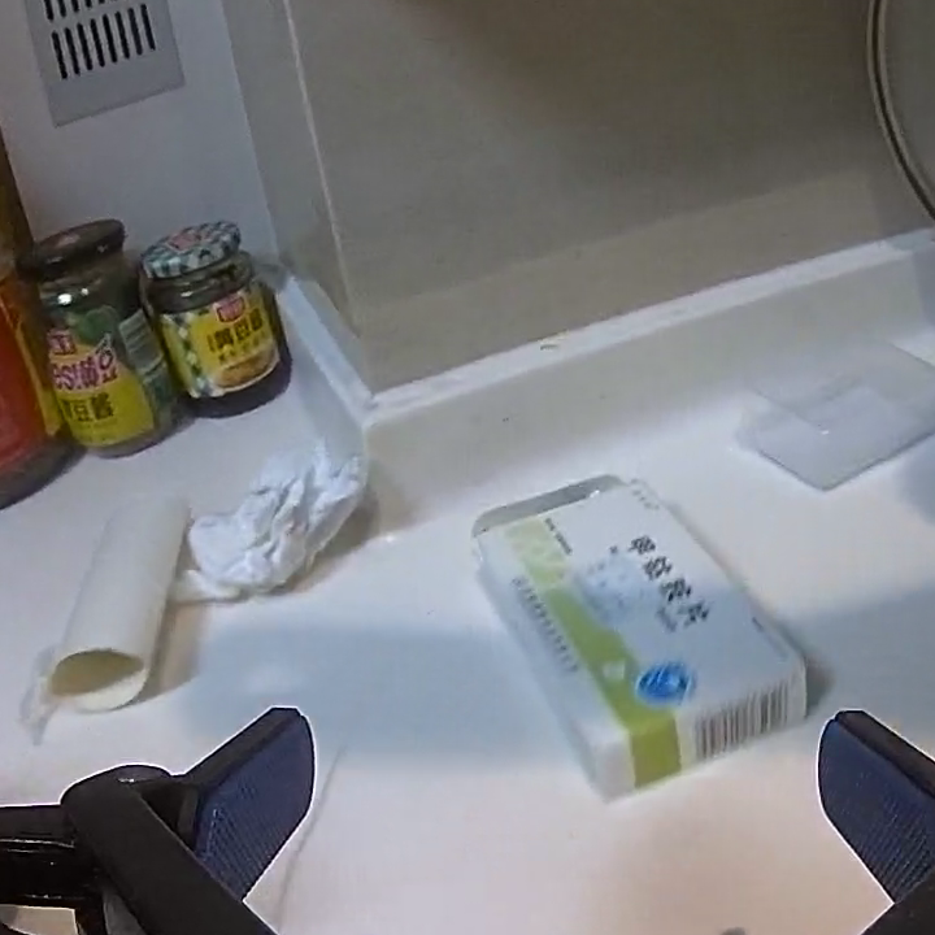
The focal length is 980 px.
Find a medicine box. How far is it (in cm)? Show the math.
Location: (640, 633)
Edge pixels: (536, 681), (728, 570)
Span in the image = √((728 − 536)² + (681 − 570)²) = 222 px
Actual span ≈ 7.5 cm
Distance from the camera = focal length × actual span / span in the image = 980 × 7.5 / 222 = 33.1 cm
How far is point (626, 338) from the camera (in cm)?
42.2
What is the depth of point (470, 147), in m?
0.364
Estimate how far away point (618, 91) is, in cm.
37.9
